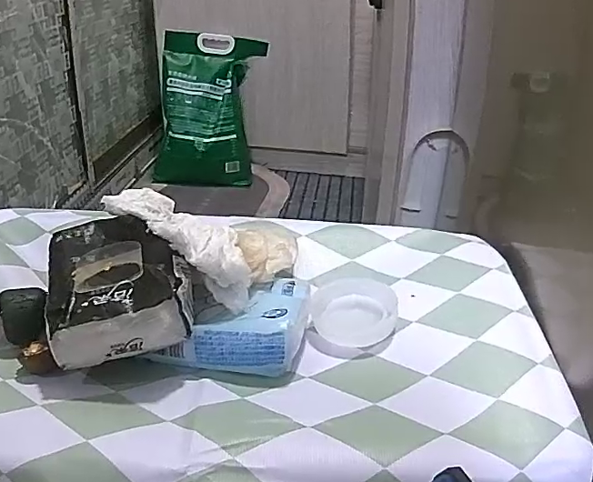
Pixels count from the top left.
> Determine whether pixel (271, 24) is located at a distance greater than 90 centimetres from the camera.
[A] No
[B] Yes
B
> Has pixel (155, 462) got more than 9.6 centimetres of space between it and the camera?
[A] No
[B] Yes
B
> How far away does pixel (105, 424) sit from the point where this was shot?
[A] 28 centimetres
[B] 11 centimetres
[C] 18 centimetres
C
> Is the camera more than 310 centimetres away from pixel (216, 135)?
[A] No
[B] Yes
A
